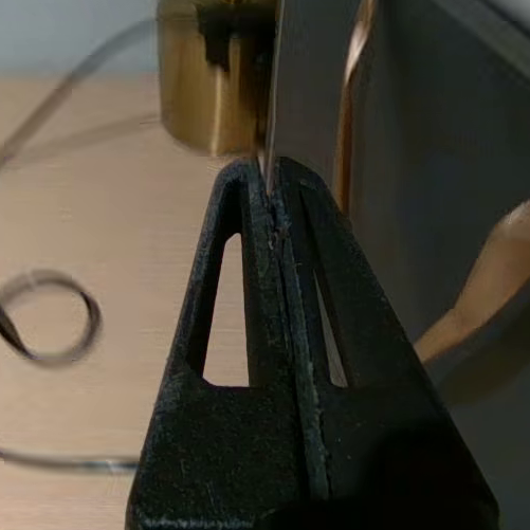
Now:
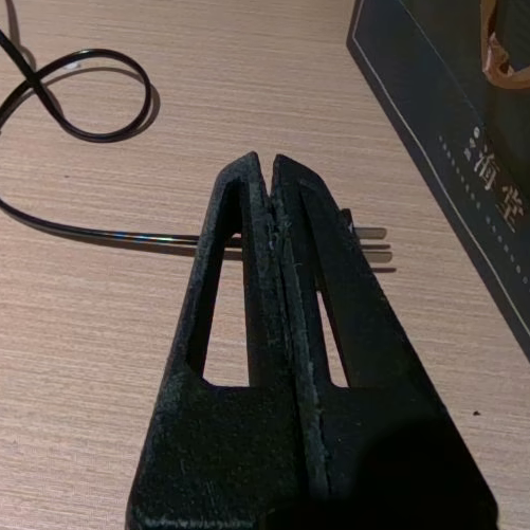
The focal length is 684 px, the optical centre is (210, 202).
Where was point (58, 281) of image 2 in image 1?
[30, 513]
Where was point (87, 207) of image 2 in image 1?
[48, 434]
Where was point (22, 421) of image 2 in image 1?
out of view
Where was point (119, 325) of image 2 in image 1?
out of view
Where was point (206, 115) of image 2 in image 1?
[142, 328]
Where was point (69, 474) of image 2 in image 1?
out of view
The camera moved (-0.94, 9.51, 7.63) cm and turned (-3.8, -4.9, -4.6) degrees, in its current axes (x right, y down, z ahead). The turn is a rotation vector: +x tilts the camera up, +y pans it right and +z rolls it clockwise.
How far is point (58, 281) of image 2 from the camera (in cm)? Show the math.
Match in image 1: (30, 513)
Lens distortion: small
With the camera's turn undone = (30, 513) rotated by (3.8, 4.9, 4.6) degrees = (74, 442)
Shift in y = 442 - 281 = 161 px
Pixels from centre = 442 - 202 = 240 px
Depth = (focal length * move down - pixels from centre * move ahead) / shift = (684 * 9.51 - 240 * 7.63) / 161 = (6504.84 - 1831.2) / 161 = 4673.64 / 161 = 29.0 cm
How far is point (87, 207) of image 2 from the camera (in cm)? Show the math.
Match in image 1: (48, 434)
Lens distortion: small
With the camera's turn undone = (48, 434) rotated by (3.8, 4.9, 4.6) degrees = (96, 370)
Shift in y = 370 - 207 = 163 px
Pixels from centre = 370 - 202 = 168 px
Depth = (focal length * move down - pixels from centre * move ahead) / shift = (684 * 9.51 - 168 * 7.63) / 163 = (6504.84 - 1281.84) / 163 = 5223 / 163 = 32.0 cm
